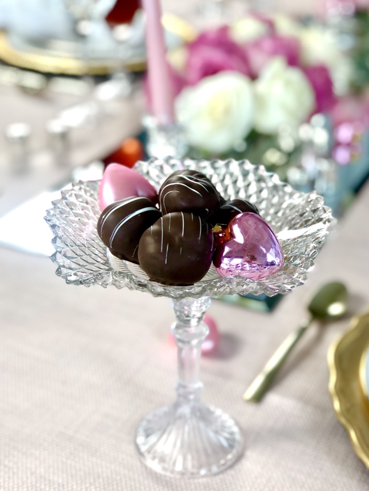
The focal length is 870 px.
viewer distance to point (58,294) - 69 centimeters
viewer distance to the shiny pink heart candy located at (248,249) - 48 centimeters
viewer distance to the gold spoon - 66 centimeters
